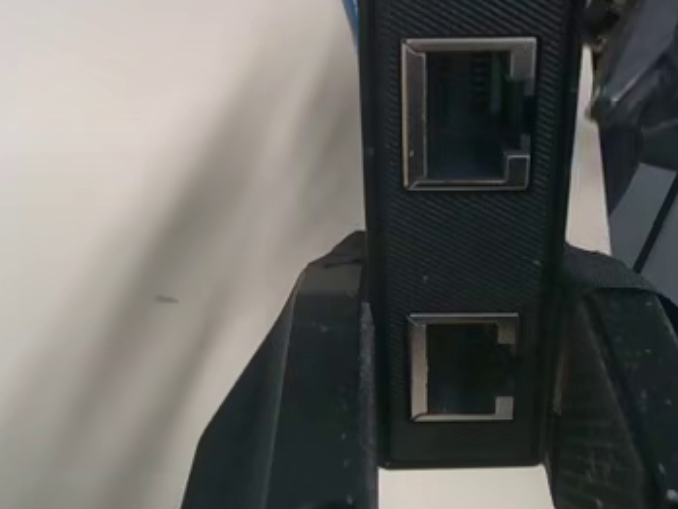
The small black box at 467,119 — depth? 7.4 cm.
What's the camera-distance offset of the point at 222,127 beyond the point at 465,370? 21.9 cm.
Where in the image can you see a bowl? The camera can't see the bowl from here.
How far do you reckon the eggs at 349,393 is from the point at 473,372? I can't spot any eggs.
